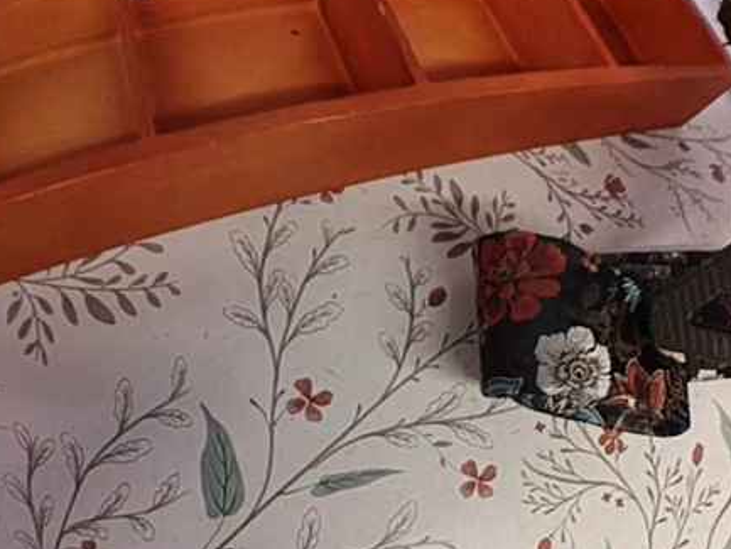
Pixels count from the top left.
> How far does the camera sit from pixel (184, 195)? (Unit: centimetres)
Around 16.9 centimetres
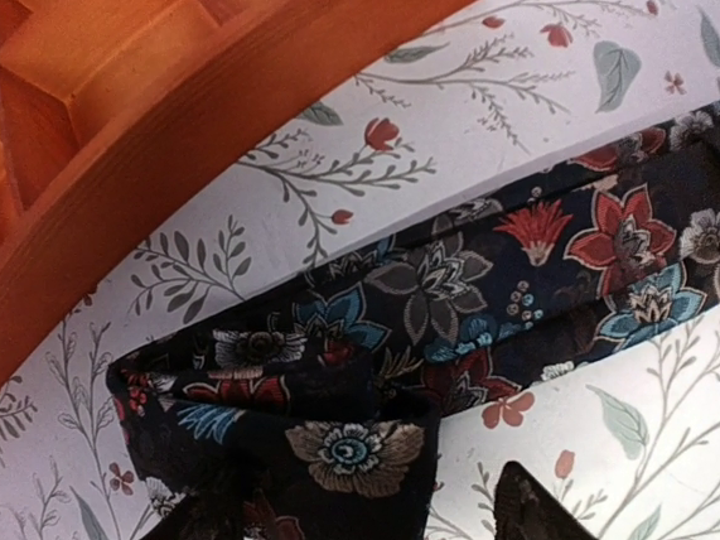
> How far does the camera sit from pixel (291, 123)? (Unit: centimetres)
Around 14.2 centimetres
